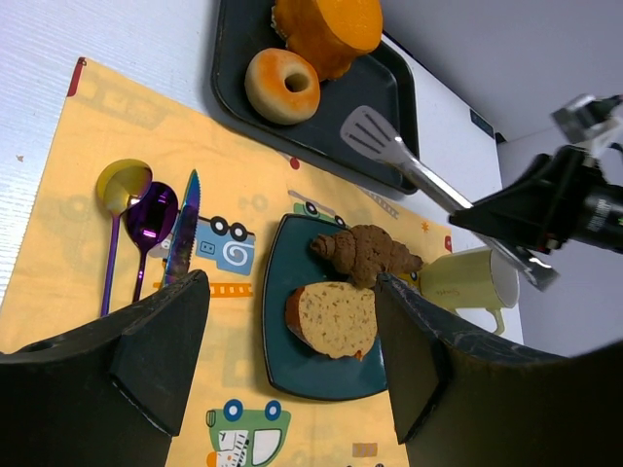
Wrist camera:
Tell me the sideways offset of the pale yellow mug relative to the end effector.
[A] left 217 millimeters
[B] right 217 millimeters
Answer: B
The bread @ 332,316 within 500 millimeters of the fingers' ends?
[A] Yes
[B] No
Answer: A
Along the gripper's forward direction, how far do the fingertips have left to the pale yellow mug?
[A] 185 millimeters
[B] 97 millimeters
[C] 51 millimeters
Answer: A
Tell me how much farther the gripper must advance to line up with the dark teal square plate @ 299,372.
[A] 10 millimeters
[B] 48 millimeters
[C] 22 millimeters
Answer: B
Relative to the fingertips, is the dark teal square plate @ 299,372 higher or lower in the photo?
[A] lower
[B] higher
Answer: A
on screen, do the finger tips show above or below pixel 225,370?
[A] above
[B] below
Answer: A
